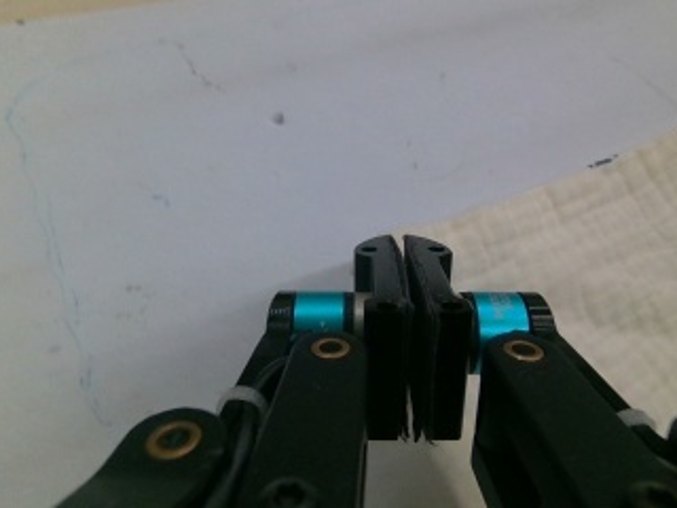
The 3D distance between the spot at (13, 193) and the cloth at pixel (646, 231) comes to 0.239 meters.
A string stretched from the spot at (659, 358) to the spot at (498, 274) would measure 0.061 meters.
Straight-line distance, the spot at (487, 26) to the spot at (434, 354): 0.232 meters.
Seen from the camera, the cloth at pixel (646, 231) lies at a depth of 0.184 meters.
